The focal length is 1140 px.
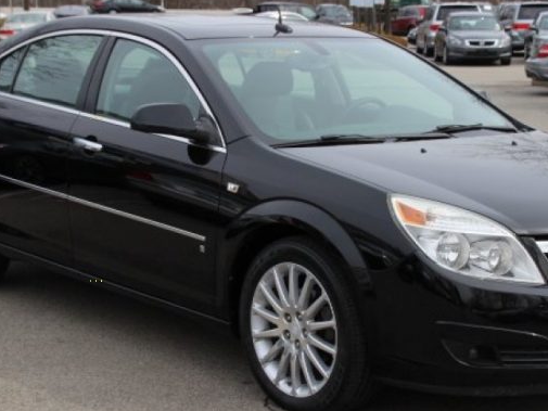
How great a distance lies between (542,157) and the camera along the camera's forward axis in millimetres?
5046

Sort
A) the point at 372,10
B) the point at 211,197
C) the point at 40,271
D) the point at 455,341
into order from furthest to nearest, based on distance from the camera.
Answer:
the point at 372,10 → the point at 40,271 → the point at 211,197 → the point at 455,341

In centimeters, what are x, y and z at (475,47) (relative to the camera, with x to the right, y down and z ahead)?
(533, -418, 2995)

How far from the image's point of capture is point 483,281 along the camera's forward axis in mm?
4135

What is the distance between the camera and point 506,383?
4.19 m

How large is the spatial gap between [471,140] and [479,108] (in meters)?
0.66

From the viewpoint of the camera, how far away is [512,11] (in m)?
37.9

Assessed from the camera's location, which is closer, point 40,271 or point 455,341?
point 455,341

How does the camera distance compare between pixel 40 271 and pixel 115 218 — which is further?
pixel 40 271

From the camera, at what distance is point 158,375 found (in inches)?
205

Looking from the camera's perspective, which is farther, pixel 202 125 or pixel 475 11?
pixel 475 11

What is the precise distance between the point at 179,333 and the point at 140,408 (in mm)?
1126

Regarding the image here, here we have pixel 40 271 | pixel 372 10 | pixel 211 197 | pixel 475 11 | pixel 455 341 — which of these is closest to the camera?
pixel 455 341

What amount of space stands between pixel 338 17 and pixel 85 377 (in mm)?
36631

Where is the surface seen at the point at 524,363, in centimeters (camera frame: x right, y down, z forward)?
(92, 58, 416)

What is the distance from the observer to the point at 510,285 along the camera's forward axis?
412 centimetres

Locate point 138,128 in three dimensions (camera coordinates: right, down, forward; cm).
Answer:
(-61, -34, 512)

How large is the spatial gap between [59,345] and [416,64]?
7.91ft

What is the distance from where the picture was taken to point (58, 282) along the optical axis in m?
6.97

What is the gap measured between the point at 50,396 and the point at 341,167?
5.28 feet

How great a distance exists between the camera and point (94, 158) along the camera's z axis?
18.3 ft

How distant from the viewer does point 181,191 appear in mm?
5106

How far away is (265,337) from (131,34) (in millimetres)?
1861
